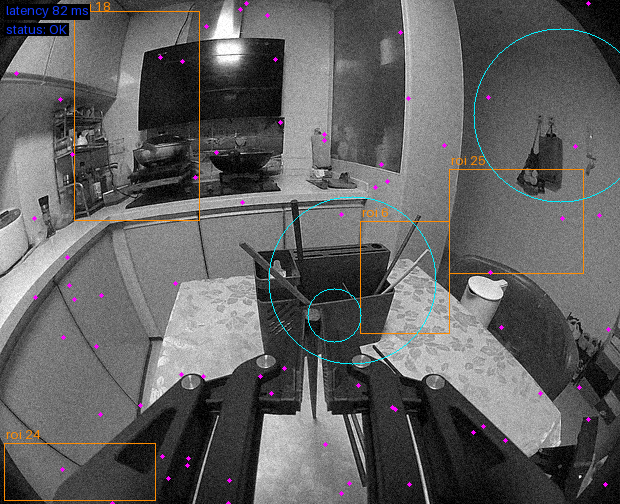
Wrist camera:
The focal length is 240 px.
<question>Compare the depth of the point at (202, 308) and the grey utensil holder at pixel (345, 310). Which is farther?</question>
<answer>the point at (202, 308)</answer>
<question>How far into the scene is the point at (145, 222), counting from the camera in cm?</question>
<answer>83.3 centimetres</answer>
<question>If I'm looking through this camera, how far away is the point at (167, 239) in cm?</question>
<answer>89.5 centimetres</answer>
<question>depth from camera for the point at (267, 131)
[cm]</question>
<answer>131.8 centimetres</answer>
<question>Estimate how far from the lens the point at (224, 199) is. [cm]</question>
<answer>91.2 centimetres</answer>
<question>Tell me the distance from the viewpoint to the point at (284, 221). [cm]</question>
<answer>102.9 centimetres</answer>
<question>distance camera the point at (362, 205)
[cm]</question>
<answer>110.5 centimetres</answer>
